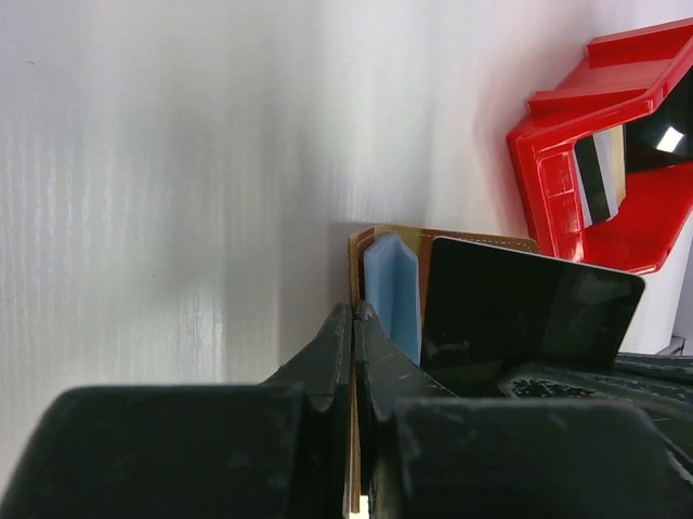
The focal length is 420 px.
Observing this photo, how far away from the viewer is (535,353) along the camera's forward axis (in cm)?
13.0

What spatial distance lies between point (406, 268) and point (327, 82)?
8.8 centimetres

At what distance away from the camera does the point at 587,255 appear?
285 mm

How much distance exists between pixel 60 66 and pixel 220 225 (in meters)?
0.069

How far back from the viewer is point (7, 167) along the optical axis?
4.70 inches

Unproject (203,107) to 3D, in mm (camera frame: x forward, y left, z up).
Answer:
(150, 53, 55)

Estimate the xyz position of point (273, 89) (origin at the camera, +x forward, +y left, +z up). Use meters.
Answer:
(0.166, 0.031, 0.067)

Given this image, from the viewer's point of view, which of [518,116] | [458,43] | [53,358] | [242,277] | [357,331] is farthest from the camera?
[518,116]

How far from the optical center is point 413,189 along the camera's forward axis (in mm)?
225

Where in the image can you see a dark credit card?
(520, 314)

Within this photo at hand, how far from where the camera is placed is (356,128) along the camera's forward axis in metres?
0.195

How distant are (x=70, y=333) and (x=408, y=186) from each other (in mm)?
162

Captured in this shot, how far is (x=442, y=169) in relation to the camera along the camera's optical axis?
0.237 m

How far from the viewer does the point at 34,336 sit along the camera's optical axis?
0.428 ft

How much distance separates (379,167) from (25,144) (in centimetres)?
13.9

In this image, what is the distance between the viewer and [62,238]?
0.429 ft

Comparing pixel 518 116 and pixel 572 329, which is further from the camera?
pixel 518 116

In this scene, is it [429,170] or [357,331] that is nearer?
[357,331]
